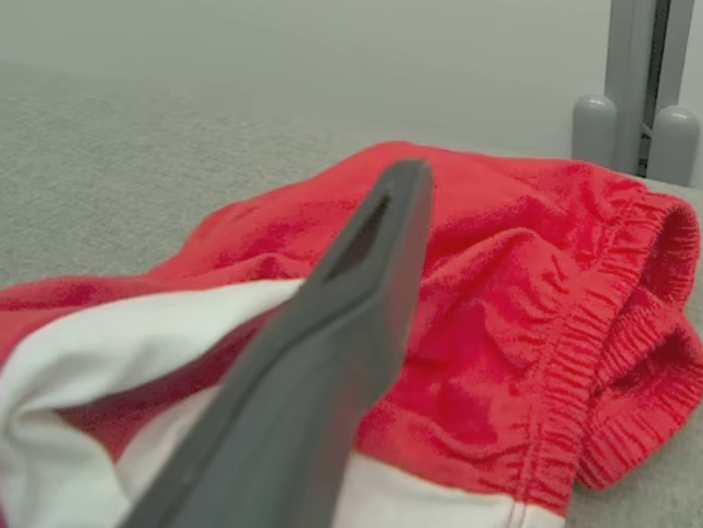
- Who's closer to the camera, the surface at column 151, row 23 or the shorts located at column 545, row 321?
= shorts located at column 545, row 321
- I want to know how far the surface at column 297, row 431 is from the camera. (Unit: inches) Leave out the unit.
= 3
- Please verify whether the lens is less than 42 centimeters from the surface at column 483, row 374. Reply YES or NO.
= YES
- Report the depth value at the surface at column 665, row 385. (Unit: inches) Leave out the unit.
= 8
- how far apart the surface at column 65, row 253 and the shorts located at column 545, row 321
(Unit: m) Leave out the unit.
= 0.19
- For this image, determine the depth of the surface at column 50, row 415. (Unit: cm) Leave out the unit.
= 15
